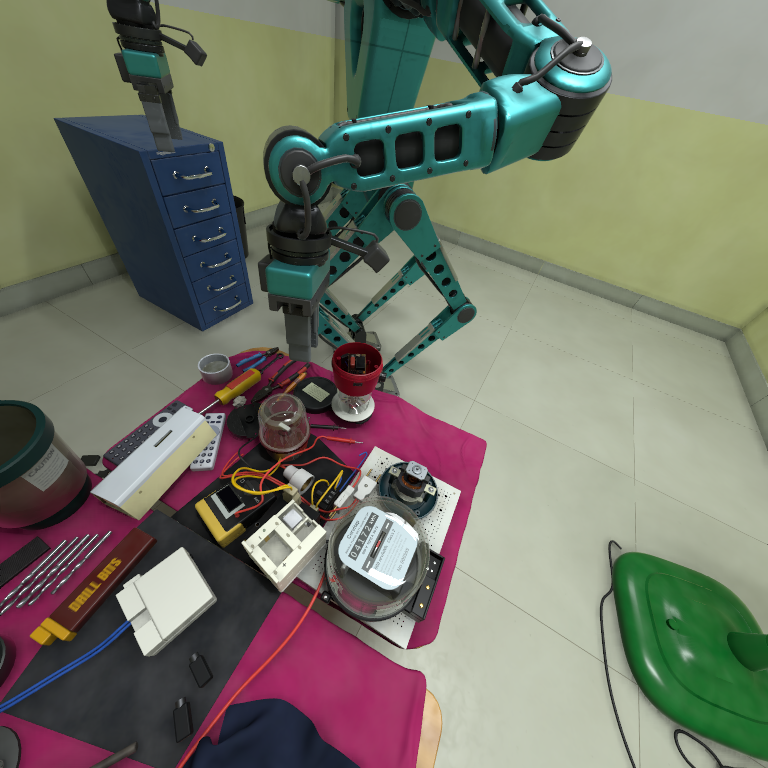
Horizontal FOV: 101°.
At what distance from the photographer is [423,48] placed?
1.817 feet

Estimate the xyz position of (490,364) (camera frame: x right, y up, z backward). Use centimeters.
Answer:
(48.0, 8.8, -142.1)

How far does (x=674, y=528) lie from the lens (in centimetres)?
99.4

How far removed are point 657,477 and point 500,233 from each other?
1.68 m

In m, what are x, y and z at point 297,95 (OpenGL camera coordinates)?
(-0.518, 1.729, -1.891)

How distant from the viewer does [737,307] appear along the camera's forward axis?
174.4 centimetres

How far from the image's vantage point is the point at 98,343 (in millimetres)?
1191

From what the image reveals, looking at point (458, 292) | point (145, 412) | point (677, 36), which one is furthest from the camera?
point (677, 36)

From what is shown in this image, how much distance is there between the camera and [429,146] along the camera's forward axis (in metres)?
0.30

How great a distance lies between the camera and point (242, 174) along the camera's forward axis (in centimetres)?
181.4

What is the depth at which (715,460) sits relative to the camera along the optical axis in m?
1.21

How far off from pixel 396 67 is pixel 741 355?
7.273 feet

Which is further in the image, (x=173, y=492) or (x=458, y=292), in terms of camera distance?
(x=458, y=292)

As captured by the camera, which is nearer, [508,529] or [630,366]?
[508,529]

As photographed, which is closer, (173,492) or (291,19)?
(173,492)

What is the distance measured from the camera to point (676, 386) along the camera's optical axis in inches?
58.96

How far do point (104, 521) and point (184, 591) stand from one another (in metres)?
0.18

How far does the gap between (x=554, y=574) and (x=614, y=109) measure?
2.09 m

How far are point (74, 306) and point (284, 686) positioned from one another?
5.396 feet

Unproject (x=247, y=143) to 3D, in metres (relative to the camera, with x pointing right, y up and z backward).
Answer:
(-0.760, 1.339, -1.758)

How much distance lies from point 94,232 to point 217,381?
4.238 feet

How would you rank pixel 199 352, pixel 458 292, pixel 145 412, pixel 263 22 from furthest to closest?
pixel 263 22 → pixel 199 352 → pixel 145 412 → pixel 458 292

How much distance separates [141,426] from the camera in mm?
570
